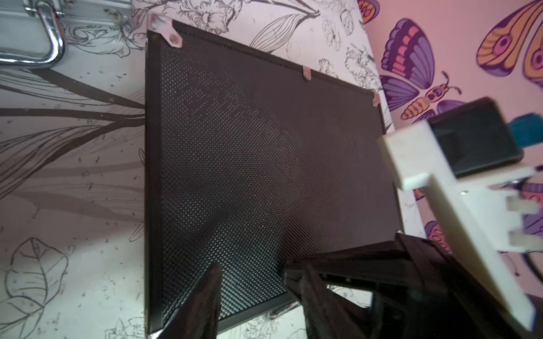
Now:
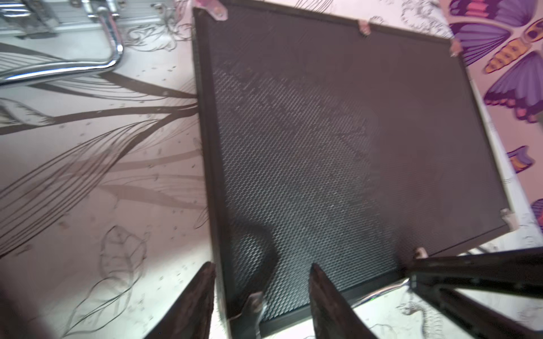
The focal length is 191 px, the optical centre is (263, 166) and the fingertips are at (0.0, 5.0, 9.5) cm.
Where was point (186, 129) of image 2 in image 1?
[131, 139]
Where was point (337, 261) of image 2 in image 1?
[261, 275]
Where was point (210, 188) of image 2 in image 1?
[149, 198]
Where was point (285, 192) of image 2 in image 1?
[221, 212]
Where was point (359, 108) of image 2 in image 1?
[295, 141]
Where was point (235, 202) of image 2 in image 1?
[172, 217]
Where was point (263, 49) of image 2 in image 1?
[214, 80]
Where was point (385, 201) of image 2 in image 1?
[308, 223]
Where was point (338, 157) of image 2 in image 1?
[273, 183]
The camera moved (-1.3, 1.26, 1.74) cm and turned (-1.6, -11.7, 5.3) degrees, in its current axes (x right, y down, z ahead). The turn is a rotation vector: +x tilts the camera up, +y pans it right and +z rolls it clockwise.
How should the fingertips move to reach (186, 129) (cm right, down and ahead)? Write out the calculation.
In image 1: (131, 139)
Lens distortion: small
Without the rotation = (131, 139) rotated by (1.6, 11.7, -5.3) degrees = (180, 146)
Disparity in y = 146 - 129 = 17 px
Pixels from centre = 146 - 166 = -20 px
Depth = (focal length * move down - pixels from centre * move ahead) / disparity = (191 * 1.26 - (-20) * 1.74) / 17 = (240.66 - (-34.8)) / 17 = 275.46 / 17 = 16.2 cm
Right of the camera ≈ -6.5 cm
Down from the camera ≈ -2.9 cm
From the fingertips = (right, down, depth) - fingertips = (-6.5, -2.9, 16.2) - (0.0, 5.0, 9.5) = (-6.5, -7.9, 6.7) cm
Would closing now pinch that exact spot? no
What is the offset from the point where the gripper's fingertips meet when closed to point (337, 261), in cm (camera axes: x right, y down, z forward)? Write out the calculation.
In image 1: (261, 275)
Lens distortion: small
Without the rotation = (261, 275) rotated by (1.6, 11.7, -5.3) degrees = (310, 268)
Disparity in x = 310 - 337 = -27 px
Pixels from centre = 310 - 263 = 47 px
Depth = (focal length * move right - pixels from centre * move ahead) / disparity = (191 * (-1.3) - 47 * 1.74) / (-27) = (-248.3 - 81.78) / (-27) = -330.08 / (-27) = 12.2 cm
Right of the camera ≈ 4.8 cm
Down from the camera ≈ 5.7 cm
From the fingertips = (right, down, depth) - fingertips = (4.8, 5.7, 12.2) - (0.0, 5.0, 9.5) = (4.8, 0.7, 2.7) cm
Would closing now pinch that exact spot? no
